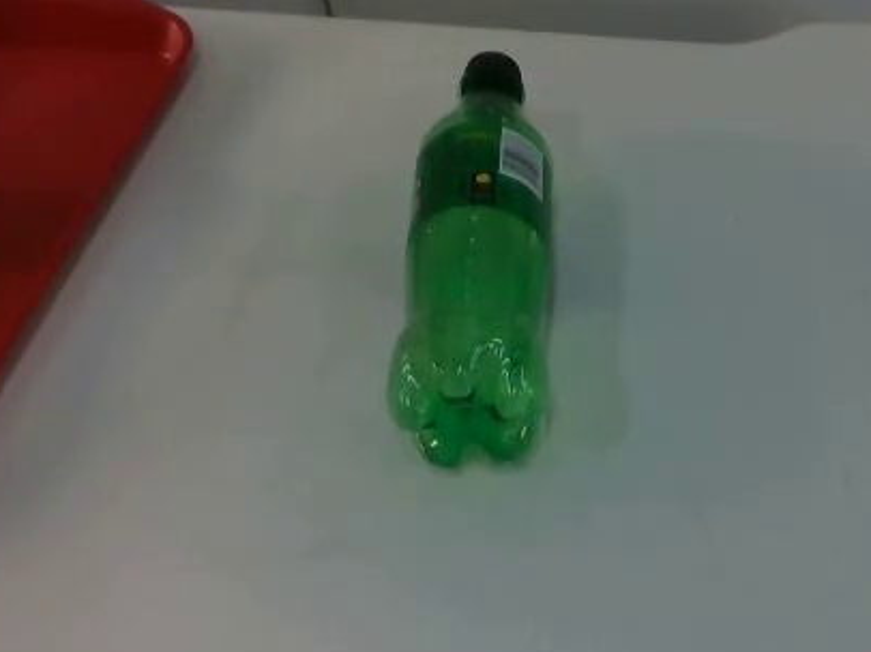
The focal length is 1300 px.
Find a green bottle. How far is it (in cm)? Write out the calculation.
Position in the image: (466, 380)
Endpoints: (408, 258), (549, 262)
Span in pixels = √((549 - 408)² + (262 - 258)²) = 141 px
Real span ≈ 5.8 cm
Depth = focal length × real span / span in pixels = 1300 × 5.8 / 141 = 53.5 cm
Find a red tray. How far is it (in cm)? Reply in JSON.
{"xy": [56, 69], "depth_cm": 71.2}
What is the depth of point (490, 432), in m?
0.51
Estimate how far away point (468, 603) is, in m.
0.48
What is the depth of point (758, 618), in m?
0.47
